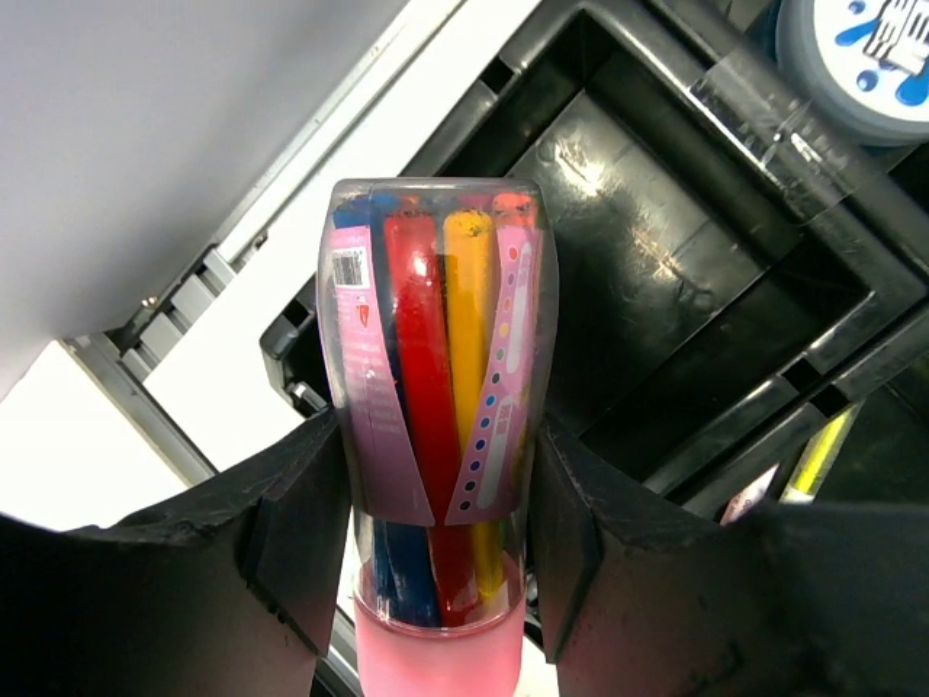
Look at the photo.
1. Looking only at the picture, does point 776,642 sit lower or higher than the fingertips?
lower
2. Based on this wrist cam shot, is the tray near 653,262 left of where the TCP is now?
no
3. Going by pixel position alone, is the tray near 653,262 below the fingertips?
no
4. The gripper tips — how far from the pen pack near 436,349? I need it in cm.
approx. 4.6 cm
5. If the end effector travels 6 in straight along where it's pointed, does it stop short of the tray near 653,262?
no
